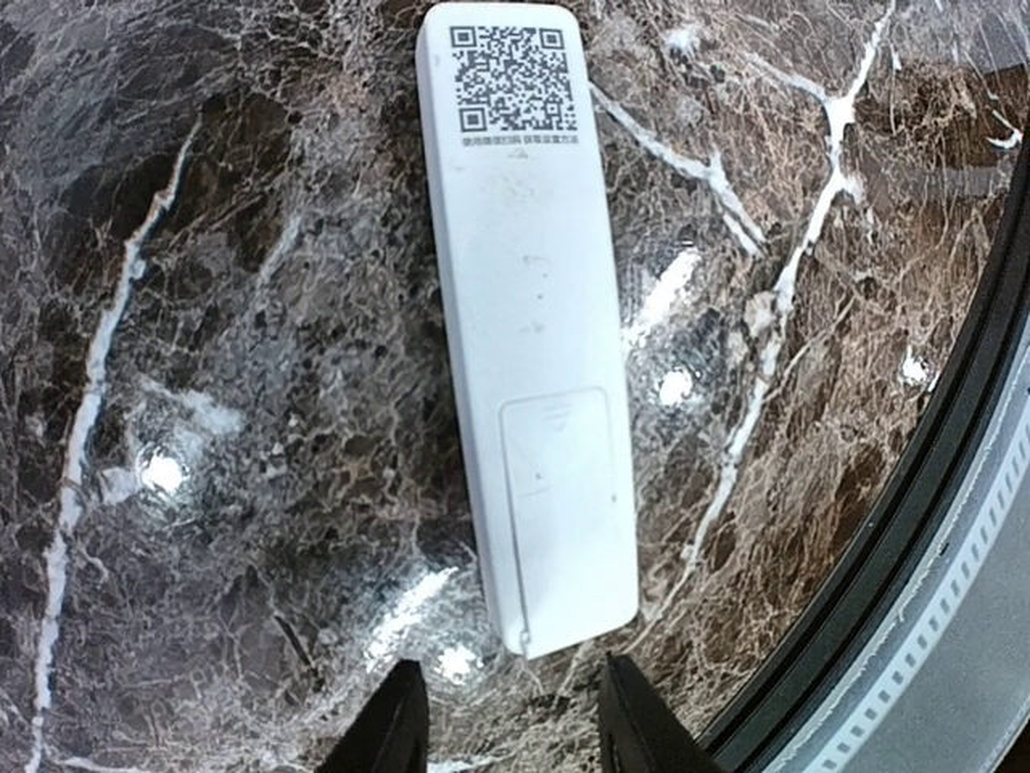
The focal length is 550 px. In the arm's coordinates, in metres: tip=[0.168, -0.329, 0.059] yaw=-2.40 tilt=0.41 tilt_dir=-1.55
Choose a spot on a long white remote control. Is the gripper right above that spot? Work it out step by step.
Long white remote control: pixel (509, 132)
Going straight down, the gripper lands at: (463, 579)
Gap right in the image ≈ 0.007 m
Gap up in the image ≈ 0.104 m
Image right, in the arm's axes = (cos(yaw), sin(yaw)) = (cos(-2.40), sin(-2.40)) = (-0.737, -0.675)
Image up, in the arm's axes = (-sin(yaw), cos(yaw)) = (0.675, -0.737)
Move = gap right · image right + gap up · image up = 0.007 · (-0.737, -0.675) + 0.104 · (0.675, -0.737) = (0.065, -0.081) m
Target = tip + move = (0.168, -0.329) + (0.065, -0.081) = (0.233, -0.410) m
Length of the move = √(0.065² + (-0.081)²) = 0.104 m
Lined up (within 0.02 m)? 0.104 ≥ 0.02, so no
